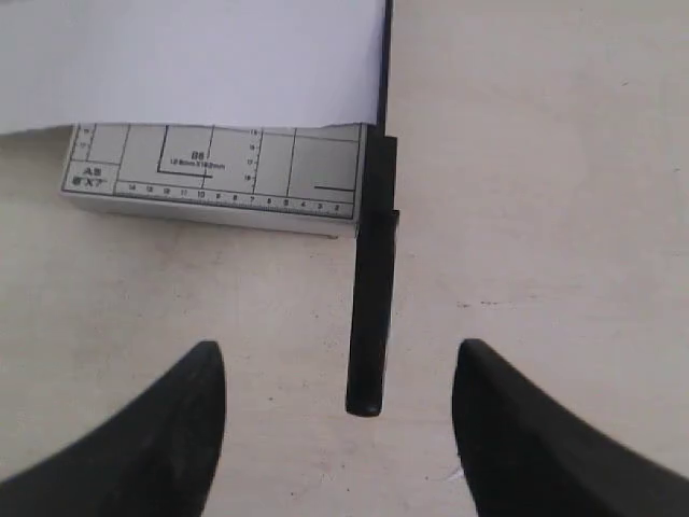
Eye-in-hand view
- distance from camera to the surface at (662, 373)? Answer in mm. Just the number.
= 320
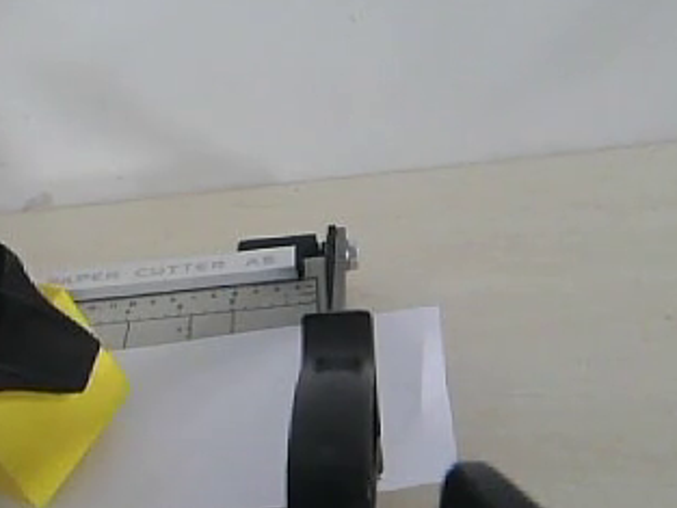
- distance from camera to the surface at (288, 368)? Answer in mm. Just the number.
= 455
